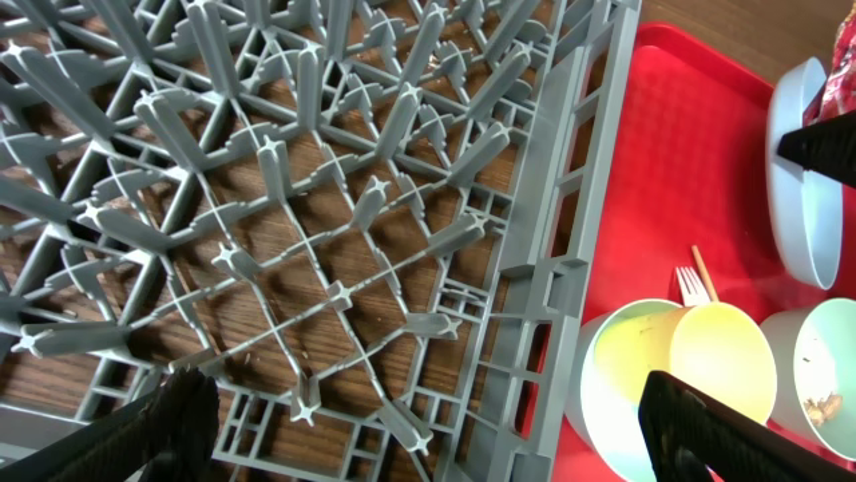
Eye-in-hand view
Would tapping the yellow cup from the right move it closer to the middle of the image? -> yes
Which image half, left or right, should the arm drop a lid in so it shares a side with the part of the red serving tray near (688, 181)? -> right
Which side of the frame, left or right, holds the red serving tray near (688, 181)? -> right
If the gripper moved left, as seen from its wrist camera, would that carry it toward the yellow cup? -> no
